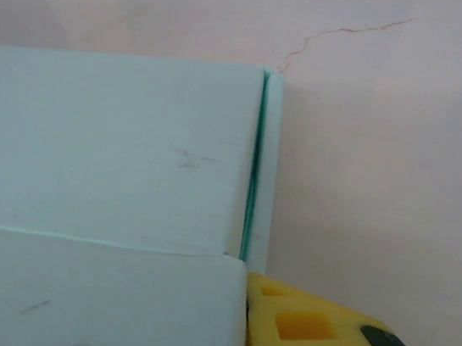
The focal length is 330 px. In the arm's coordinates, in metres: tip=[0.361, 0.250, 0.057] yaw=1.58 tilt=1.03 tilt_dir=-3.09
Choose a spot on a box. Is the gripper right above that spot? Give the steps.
Box: at (102, 155)
Spot straight below the gripper: (239, 316)
Offset right in the image ≈ -0.040 m
Offset up in the image ≈ 0.037 m
Image right, in the arm's axes = (cos(yaw), sin(yaw)) = (cos(1.58), sin(1.58)) = (-0.009, 1.000)
Image up, in the arm's axes = (-sin(yaw), cos(yaw)) = (-1.000, -0.009)
Move = offset right × image right + offset up × image up = -0.040 × (-0.009, 1.000) + 0.037 × (-1.000, -0.009) = (-0.037, -0.040) m
Goal = tip + move = (0.361, 0.250) + (-0.037, -0.040) = (0.324, 0.210) m
Distance to move = √((-0.037)² + (-0.040)²) = 0.054 m
Lined up (within 0.02 m)? 0.054 ≥ 0.02, so no
